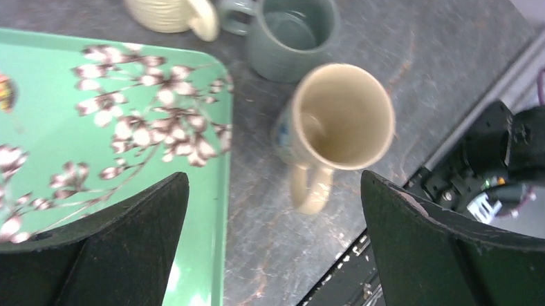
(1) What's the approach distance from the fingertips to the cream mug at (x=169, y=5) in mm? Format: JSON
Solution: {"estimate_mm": 233}
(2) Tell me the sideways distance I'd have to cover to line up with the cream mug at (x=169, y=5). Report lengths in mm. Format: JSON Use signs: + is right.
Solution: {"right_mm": -111}
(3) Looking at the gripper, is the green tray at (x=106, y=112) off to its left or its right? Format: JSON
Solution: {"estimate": "left"}
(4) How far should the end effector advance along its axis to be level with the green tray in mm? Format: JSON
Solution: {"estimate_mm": 160}
